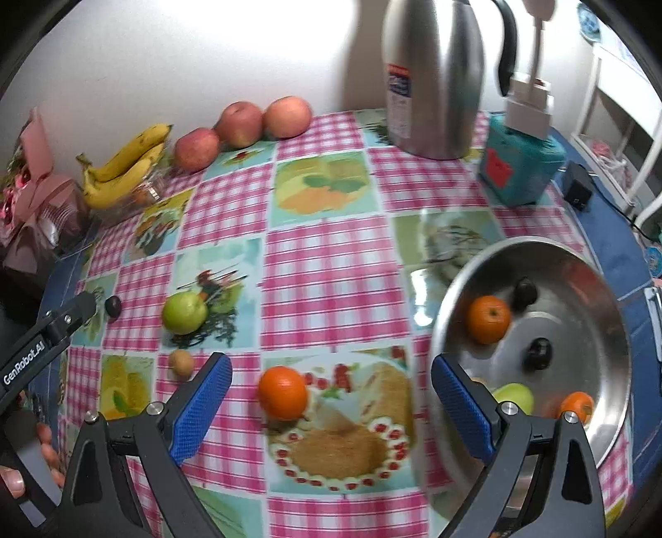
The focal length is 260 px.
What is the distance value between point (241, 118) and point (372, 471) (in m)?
0.447

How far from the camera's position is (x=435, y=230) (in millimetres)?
225

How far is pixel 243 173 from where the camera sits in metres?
0.308

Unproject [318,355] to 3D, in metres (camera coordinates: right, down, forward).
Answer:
(-0.009, 0.055, 0.191)

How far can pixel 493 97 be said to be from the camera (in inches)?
12.01

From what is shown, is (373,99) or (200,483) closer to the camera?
(200,483)

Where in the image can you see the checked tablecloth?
[331,284]

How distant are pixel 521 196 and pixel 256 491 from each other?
0.378m

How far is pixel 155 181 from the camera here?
307 mm

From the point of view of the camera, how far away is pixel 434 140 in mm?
252

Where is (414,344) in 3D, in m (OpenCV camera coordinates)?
(0.065, 0.046, 0.183)

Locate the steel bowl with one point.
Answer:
[595, 435]

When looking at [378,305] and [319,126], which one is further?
[319,126]

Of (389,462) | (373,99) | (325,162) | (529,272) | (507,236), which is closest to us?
(389,462)

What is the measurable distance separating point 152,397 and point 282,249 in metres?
0.206

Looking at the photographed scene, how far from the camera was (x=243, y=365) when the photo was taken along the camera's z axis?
19.6 cm

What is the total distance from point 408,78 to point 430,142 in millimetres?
86

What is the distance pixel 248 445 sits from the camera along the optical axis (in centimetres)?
16.5

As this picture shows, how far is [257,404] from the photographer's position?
180 mm
